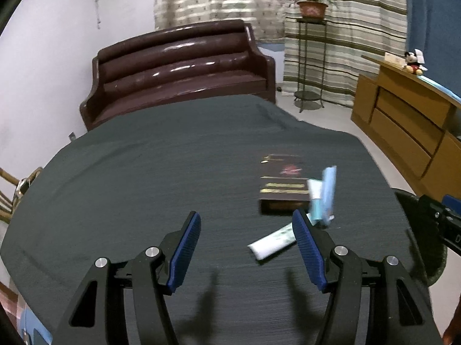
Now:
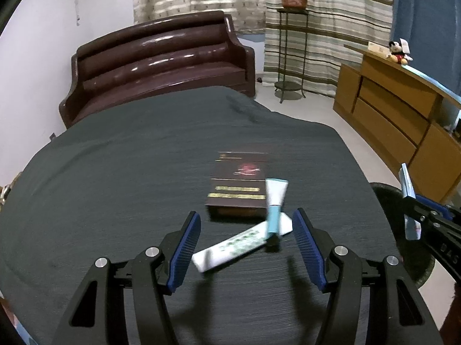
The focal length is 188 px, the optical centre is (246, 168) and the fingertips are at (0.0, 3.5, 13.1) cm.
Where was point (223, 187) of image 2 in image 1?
[273, 184]
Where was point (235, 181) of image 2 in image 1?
[283, 179]
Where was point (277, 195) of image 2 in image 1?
[318, 190]
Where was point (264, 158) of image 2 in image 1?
[303, 160]
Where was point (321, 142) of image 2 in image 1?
[347, 149]
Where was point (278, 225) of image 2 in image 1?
[322, 214]
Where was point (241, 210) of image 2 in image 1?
[290, 203]
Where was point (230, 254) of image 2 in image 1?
[283, 242]
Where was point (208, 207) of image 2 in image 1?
[261, 201]
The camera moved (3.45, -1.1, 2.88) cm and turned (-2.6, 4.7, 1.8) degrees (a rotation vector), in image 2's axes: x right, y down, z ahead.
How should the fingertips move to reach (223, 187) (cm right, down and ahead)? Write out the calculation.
Match in image 1: (273, 184)
Lens distortion: small
Corrected for the turn = (273, 184) rotated by (2.6, -4.7, -1.8) degrees = (258, 175)
Parallax in x = 258 - 223 = 35 px
Pixels from centre = 258 - 246 = 12 px
Depth = (focal length * move right - pixels from centre * move ahead) / parallax = (188 * 3.45 - 12 * 2.88) / 35 = (648.6 - 34.56) / 35 = 614.04 / 35 = 17.5 cm
Right of the camera = (x - centre x) * depth / focal length = (223 - 246) * 17.5 / 188 = -2.1 cm
Down from the camera = (y - centre y) * depth / focal length = (187 - 168) * 17.5 / 188 = 1.8 cm
Offset = (right, down, depth) - fingertips = (-2.1, 1.8, 17.5) - (0.0, 3.5, 13.1) = (-2.1, -1.7, 4.4) cm
Between the fingers? no
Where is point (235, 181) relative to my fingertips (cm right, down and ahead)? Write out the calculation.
Match in image 1: (283, 179)
Lens distortion: small
Corrected for the turn = (283, 179) rotated by (2.6, -4.7, -1.8) degrees = (267, 169)
Parallax in x = 267 - 235 = 32 px
Pixels from centre = 267 - 246 = 21 px
Depth = (focal length * move right - pixels from centre * move ahead) / parallax = (188 * 3.45 - 21 * 2.88) / 32 = (648.6 - 60.48) / 32 = 588.12 / 32 = 18.4 cm
Right of the camera = (x - centre x) * depth / focal length = (235 - 246) * 18.4 / 188 = -1.1 cm
Down from the camera = (y - centre y) * depth / focal length = (181 - 168) * 18.4 / 188 = 1.3 cm
Offset = (right, down, depth) - fingertips = (-1.1, 1.3, 18.4) - (0.0, 3.5, 13.1) = (-1.1, -2.2, 5.3) cm
Between the fingers? no
